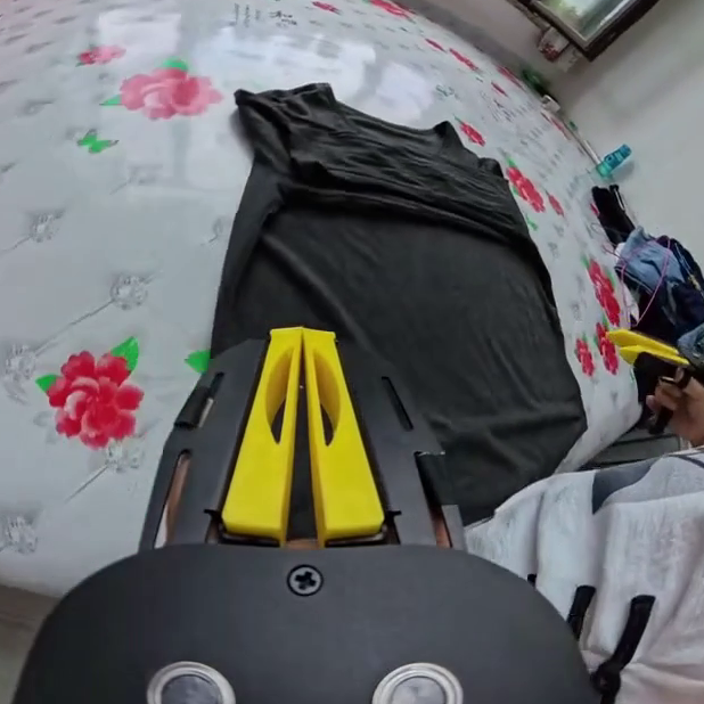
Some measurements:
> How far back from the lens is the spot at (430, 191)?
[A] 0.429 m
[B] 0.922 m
[A]
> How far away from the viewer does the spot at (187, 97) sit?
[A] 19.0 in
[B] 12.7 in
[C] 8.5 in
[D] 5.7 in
[B]
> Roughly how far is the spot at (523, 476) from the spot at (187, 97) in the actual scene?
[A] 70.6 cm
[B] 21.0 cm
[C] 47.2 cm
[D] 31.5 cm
[A]
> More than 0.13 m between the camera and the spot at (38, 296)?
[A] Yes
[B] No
[A]
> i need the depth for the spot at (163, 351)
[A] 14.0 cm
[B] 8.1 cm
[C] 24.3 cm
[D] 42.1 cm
[C]
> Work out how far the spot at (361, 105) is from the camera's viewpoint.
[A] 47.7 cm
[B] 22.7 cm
[A]
